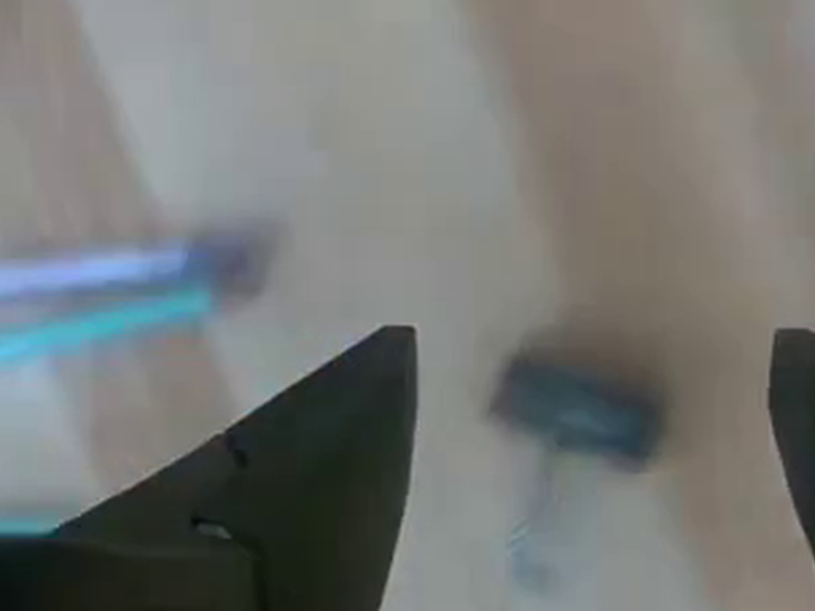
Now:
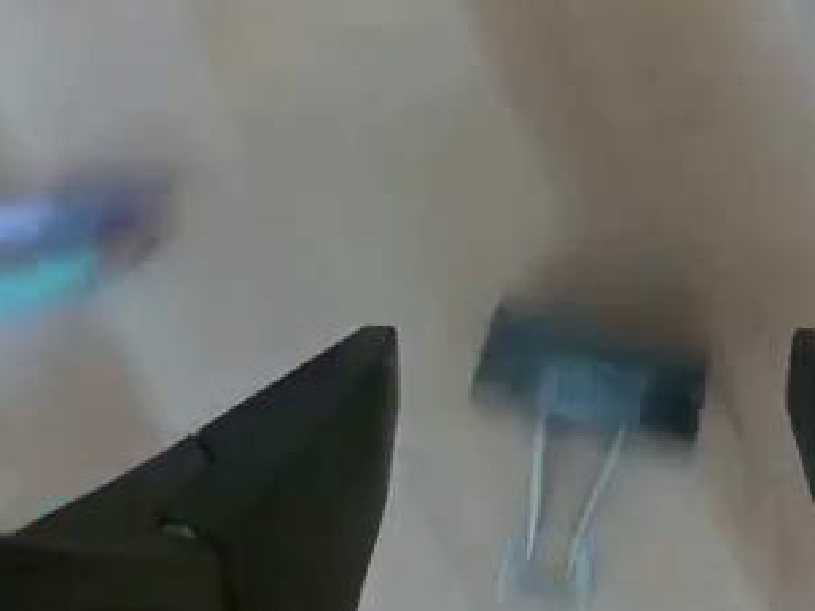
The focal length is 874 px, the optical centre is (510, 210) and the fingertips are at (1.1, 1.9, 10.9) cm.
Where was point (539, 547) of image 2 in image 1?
[531, 549]
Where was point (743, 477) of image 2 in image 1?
[687, 500]
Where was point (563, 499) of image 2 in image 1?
[551, 511]
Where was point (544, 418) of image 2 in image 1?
[539, 444]
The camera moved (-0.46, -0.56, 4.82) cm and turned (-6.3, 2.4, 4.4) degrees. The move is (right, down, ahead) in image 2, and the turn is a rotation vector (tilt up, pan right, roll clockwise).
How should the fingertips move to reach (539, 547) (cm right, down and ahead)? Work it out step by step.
Same point in image 1: (531, 549)
Lens distortion: small
Without the rotation = (531, 549) rotated by (6.3, -2.4, -4.4) degrees = (516, 441)
Parallax in y = 441 - 547 = -106 px
Pixels from centre = 441 - 210 = 231 px
Depth = (focal length * move down - pixels from centre * move ahead) / parallax = (874 * (-0.56) - 231 * 4.82) / (-106) = (-489.44 - 1113.42) / (-106) = -1602.86 / (-106) = 15.1 cm
Right of the camera = (x - centre x) * depth / focal length = (539 - 510) * 15.1 / 874 = 0.5 cm
Down from the camera = (y - centre y) * depth / focal length = (547 - 210) * 15.1 / 874 = 5.8 cm
Offset = (right, down, depth) - fingertips = (0.5, 5.8, 15.1) - (1.1, 1.9, 10.9) = (-0.6, 3.9, 4.2) cm
Between the fingers? no
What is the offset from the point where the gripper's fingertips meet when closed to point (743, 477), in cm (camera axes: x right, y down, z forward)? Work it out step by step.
Same point in image 1: (687, 500)
Lens distortion: small
Without the rotation = (687, 500) rotated by (6.3, -2.4, -4.4) degrees = (662, 383)
Parallax in y = 383 - 477 = -94 px
Pixels from centre = 383 - 210 = 173 px
Depth = (focal length * move down - pixels from centre * move ahead) / parallax = (874 * (-0.56) - 173 * 4.82) / (-94) = (-489.44 - 833.86) / (-94) = -1323.3 / (-94) = 14.1 cm
Right of the camera = (x - centre x) * depth / focal length = (743 - 510) * 14.1 / 874 = 3.8 cm
Down from the camera = (y - centre y) * depth / focal length = (477 - 210) * 14.1 / 874 = 4.3 cm
Offset = (right, down, depth) - fingertips = (3.8, 4.3, 14.1) - (1.1, 1.9, 10.9) = (2.7, 2.4, 3.2) cm
Between the fingers? no
